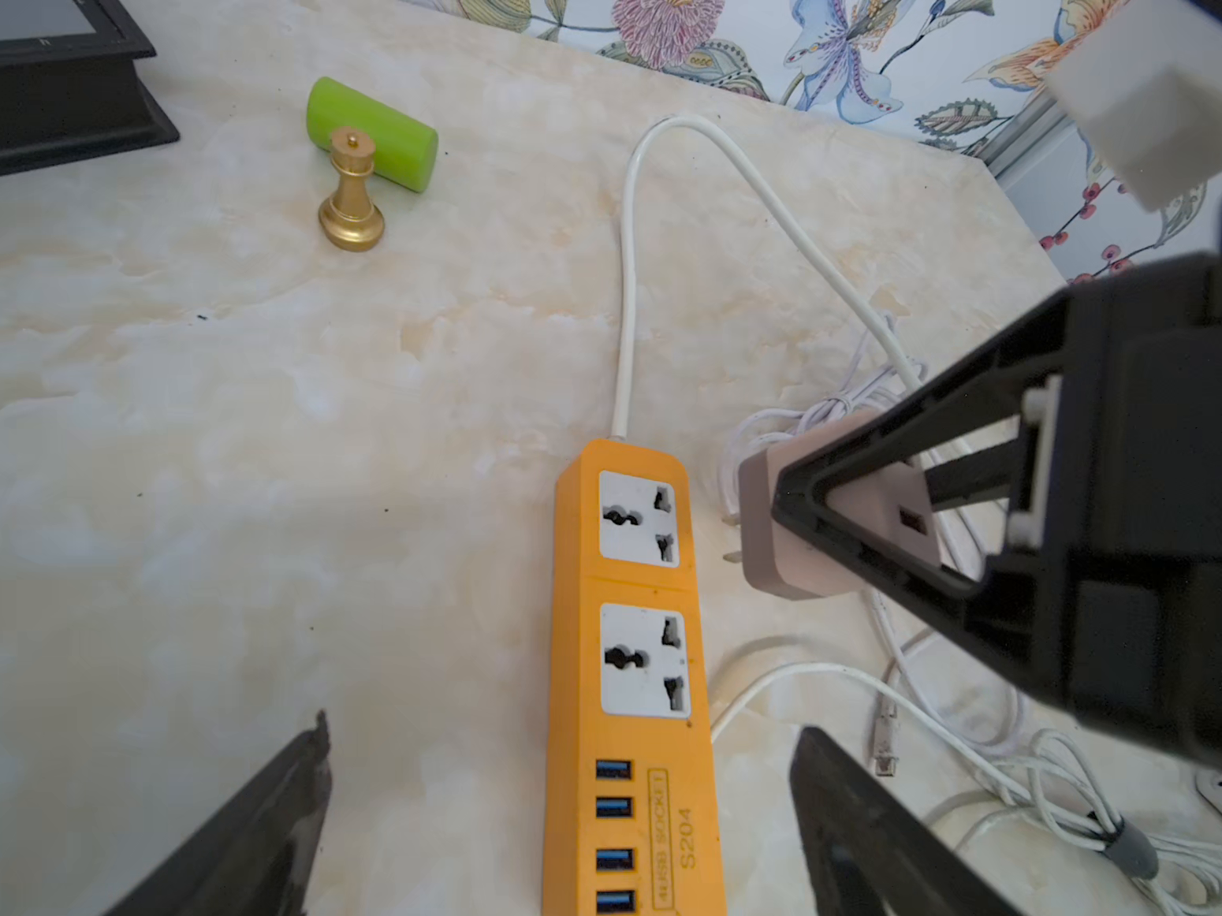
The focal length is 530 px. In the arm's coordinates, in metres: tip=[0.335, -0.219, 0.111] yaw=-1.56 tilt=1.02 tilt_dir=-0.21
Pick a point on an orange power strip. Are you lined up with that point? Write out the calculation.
Orange power strip: at (631, 881)
Spot straight below the gripper: (463, 769)
Error right in the picture ~ 0.045 m
Error up in the picture ~ -0.027 m
Picture right, in the arm's axes = (cos(yaw), sin(yaw)) = (cos(-1.56), sin(-1.56)) = (0.011, -1.000)
Picture up, in the arm's axes = (-sin(yaw), cos(yaw)) = (1.000, 0.011)
Move = error right * picture right + error up * picture up = 0.045 * (0.011, -1.000) + (-0.027) * (1.000, 0.011) = (-0.027, -0.045) m
Target = tip + move = (0.335, -0.219) + (-0.027, -0.045) = (0.308, -0.264) m
Length of the move = sqrt((-0.027)**2 + (-0.045)**2) = 0.052 m
Lined up (within 0.02 m)? 0.052 >= 0.02, so no
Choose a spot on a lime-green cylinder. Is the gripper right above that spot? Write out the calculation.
Lime-green cylinder: at (406, 139)
Spot straight below the gripper: (463, 769)
Error right in the picture ~ -0.057 m
Error up in the picture ~ 0.251 m
Picture right, in the arm's axes = (cos(yaw), sin(yaw)) = (cos(-1.56), sin(-1.56)) = (0.011, -1.000)
Picture up, in the arm's axes = (-sin(yaw), cos(yaw)) = (1.000, 0.011)
Move = error right * picture right + error up * picture up = -0.057 * (0.011, -1.000) + 0.251 * (1.000, 0.011) = (0.250, 0.060) m
Target = tip + move = (0.335, -0.219) + (0.250, 0.060) = (0.585, -0.159) m
Length of the move = sqrt(0.250**2 + 0.060**2) = 0.257 m
Lined up (within 0.02 m)? 0.257 >= 0.02, so no
